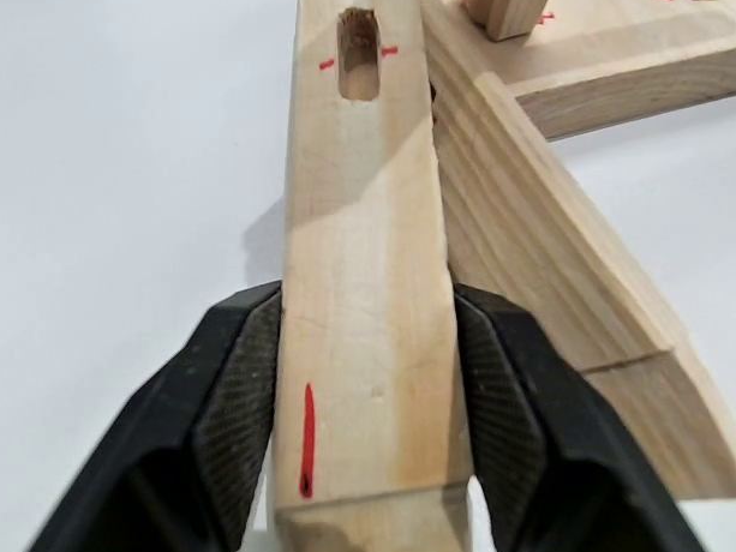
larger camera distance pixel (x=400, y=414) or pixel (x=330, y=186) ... pixel (x=330, y=186)
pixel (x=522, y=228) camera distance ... 4.0 inches
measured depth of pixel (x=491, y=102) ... 4.4 inches
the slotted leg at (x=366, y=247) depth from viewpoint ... 3.5 inches
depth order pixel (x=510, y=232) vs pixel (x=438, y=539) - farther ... pixel (x=510, y=232)
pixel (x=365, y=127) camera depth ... 4.0 inches
